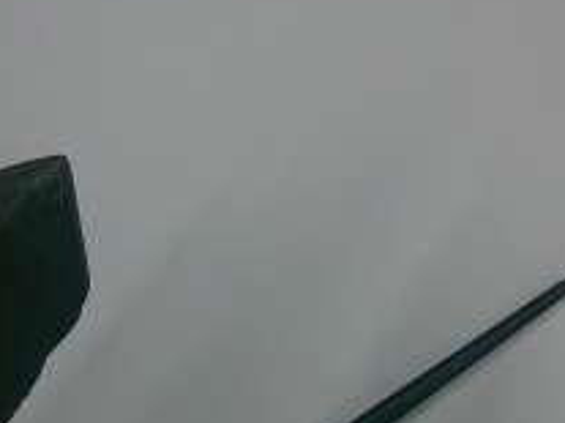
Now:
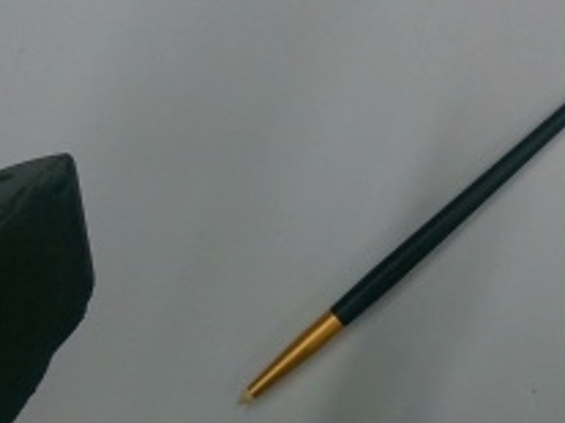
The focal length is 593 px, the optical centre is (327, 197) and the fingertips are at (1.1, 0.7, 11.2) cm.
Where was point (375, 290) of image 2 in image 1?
out of view
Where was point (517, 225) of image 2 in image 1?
[500, 393]
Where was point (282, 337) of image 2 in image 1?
out of view
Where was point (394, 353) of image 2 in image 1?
out of view
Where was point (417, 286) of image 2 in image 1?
out of view
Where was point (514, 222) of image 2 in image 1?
[500, 389]
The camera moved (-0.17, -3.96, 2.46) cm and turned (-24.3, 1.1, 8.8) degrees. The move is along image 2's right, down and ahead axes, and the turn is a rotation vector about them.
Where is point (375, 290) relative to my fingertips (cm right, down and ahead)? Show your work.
In image 1: out of view, so can't triangulate
Estimated depth ≈ 18.1 cm
Right of the camera = (x - centre x) · depth / focal length = (375 - 327) · 18.1 / 593 = 1.5 cm
Down from the camera = (y - centre y) · depth / focal length = (290 - 197) · 18.1 / 593 = 2.8 cm
From the fingertips = (right, down, depth) - fingertips = (1.5, 2.8, 18.1) - (1.1, 0.7, 11.2) = (0.4, 2.1, 6.9) cm
Between the fingers? no
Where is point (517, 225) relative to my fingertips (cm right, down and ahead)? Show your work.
In image 1: (500, 393)
Lens distortion: small
Without the rotation = (500, 393) rotated by (24.3, -1.1, -8.8) degrees = (489, 109)
Disparity in y = 109 - 225 = -116 px
Pixels from centre = 109 - 197 = -88 px
Depth = (focal length · move down - pixels from centre · move ahead) / disparity = (593 · (-3.96) - (-88) · 2.46) / (-116) = (-2348.28 - (-216.48)) / (-116) = -2131.8 / (-116) = 18.4 cm
Right of the camera = (x - centre x) · depth / focal length = (517 - 327) · 18.4 / 593 = 5.9 cm
Down from the camera = (y - centre y) · depth / focal length = (225 - 197) · 18.4 / 593 = 0.9 cm
From the fingertips = (right, down, depth) - fingertips = (5.9, 0.9, 18.4) - (1.1, 0.7, 11.2) = (4.8, 0.2, 7.2) cm
Between the fingers? no
